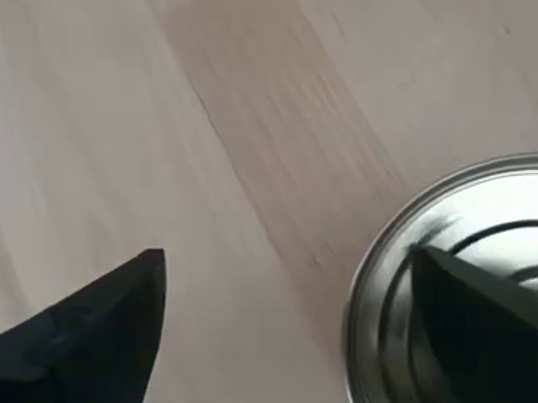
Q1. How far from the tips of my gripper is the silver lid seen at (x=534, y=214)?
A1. 53 mm in a straight line.

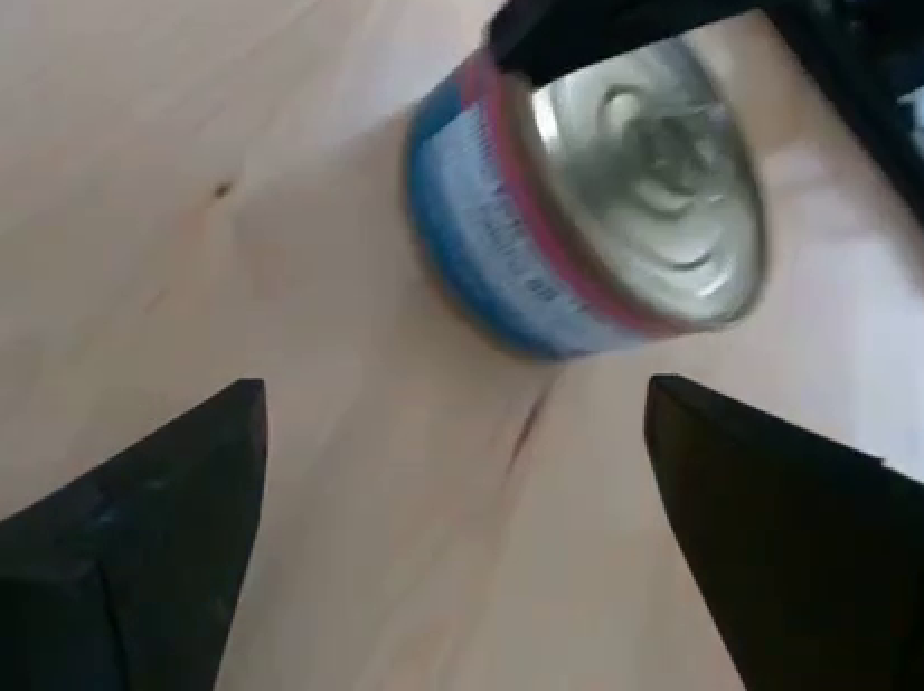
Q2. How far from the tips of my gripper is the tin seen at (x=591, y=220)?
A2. 51 mm in a straight line.

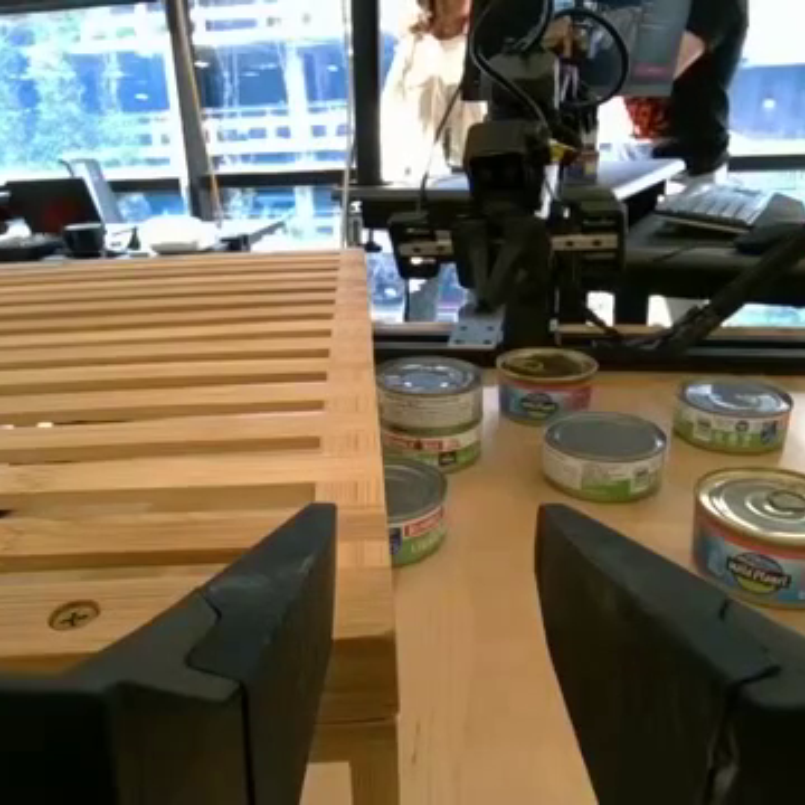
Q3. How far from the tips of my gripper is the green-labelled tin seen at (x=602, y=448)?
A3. 404 mm in a straight line.

